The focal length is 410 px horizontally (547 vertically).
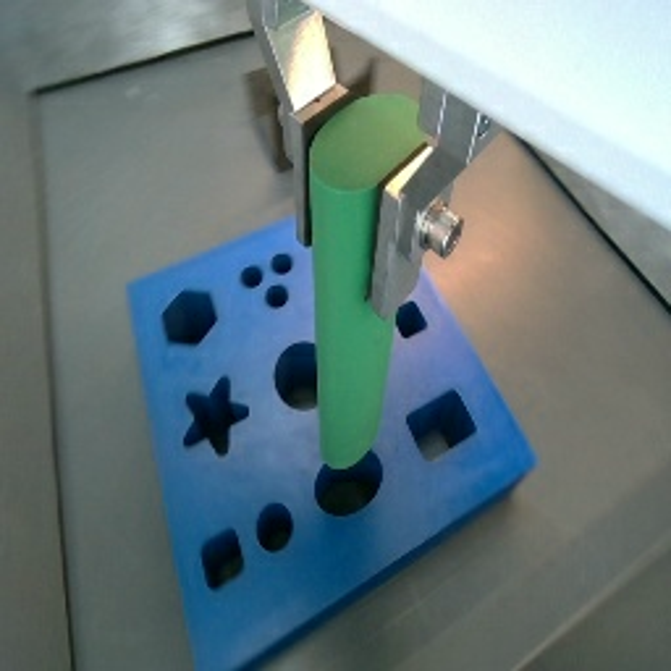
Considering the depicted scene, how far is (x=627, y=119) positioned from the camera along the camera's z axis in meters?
0.064

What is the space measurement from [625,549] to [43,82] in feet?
2.389

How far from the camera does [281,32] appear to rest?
119 mm

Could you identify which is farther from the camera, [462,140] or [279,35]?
[279,35]

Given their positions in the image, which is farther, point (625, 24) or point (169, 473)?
point (169, 473)

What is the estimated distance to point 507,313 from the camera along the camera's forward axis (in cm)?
38.5

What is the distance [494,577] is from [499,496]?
0.147 ft

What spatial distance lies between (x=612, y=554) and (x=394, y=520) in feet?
0.564

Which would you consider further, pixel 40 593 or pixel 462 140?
pixel 40 593

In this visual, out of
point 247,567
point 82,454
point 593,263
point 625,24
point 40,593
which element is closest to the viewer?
point 625,24

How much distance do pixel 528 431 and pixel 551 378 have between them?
4.9 centimetres

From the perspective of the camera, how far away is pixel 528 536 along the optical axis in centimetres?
29.7

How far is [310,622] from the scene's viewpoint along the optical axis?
235 millimetres

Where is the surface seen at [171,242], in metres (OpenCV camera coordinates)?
(-0.159, -0.073, 0.416)

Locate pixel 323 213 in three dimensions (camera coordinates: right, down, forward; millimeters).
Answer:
(-1, -29, 128)

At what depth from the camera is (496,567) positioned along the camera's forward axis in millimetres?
288

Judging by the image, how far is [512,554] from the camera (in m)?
0.292

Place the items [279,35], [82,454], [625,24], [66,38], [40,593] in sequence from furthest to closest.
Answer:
[66,38]
[82,454]
[40,593]
[279,35]
[625,24]

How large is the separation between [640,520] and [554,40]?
0.337 metres

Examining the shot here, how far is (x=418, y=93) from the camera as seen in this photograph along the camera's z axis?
0.539m

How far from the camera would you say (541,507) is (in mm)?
307

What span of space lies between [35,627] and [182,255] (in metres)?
0.254

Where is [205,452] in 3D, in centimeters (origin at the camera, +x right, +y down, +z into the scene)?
(-8.0, 5.6, 26.9)
